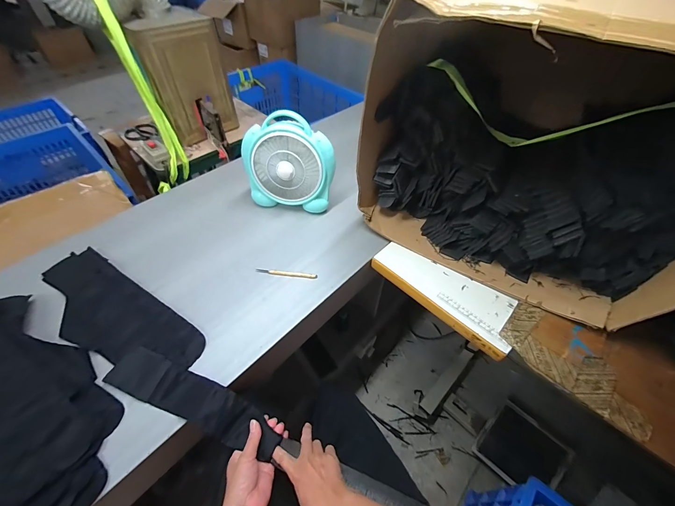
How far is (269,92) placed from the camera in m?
2.016

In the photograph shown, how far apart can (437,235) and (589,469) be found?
1.054 metres

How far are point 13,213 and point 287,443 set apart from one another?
0.941 m

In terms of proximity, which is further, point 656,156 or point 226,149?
point 226,149

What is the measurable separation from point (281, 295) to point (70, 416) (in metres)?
0.399

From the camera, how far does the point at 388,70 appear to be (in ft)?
1.921

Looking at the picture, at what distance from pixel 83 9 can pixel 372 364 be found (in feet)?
4.767

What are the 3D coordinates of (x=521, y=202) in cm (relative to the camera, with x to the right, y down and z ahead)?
(40.8, -11.2, 66.4)

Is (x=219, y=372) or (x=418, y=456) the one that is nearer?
(x=219, y=372)

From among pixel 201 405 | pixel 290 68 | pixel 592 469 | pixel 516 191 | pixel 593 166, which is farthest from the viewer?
pixel 290 68

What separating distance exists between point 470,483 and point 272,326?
990 mm

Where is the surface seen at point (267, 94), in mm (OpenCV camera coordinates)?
(-476, -1072, 2025)

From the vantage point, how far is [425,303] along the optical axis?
691 millimetres

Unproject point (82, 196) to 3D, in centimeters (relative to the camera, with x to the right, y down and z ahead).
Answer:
(-74.9, -16.7, 88.0)

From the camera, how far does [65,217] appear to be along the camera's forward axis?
0.865 meters

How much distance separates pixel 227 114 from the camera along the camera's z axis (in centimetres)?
104.7

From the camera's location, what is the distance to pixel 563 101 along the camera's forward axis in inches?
31.27

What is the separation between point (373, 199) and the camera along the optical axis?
0.800 metres

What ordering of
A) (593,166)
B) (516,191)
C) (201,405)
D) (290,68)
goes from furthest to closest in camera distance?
(290,68)
(516,191)
(593,166)
(201,405)

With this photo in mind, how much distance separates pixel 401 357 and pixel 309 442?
88.8 cm

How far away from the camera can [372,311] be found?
3.740 ft

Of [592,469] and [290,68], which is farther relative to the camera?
[290,68]

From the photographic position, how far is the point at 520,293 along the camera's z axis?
0.668 metres
